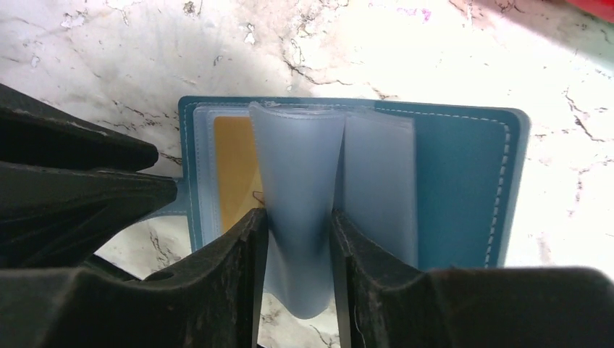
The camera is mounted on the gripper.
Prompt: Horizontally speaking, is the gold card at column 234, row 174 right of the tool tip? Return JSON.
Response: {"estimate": false}

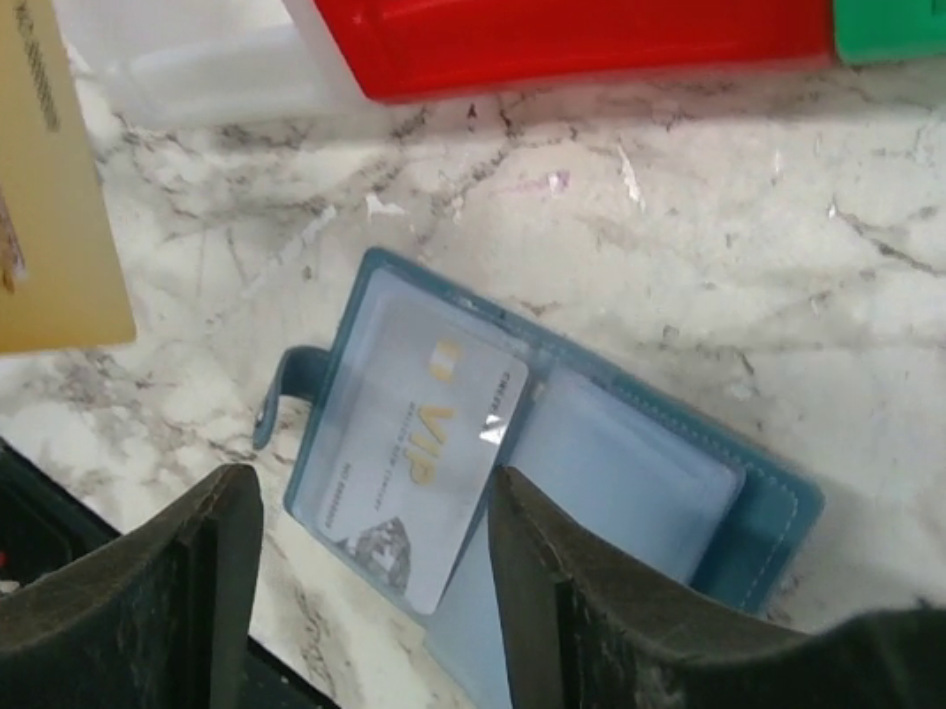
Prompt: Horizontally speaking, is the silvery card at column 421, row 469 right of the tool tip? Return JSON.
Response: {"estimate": true}

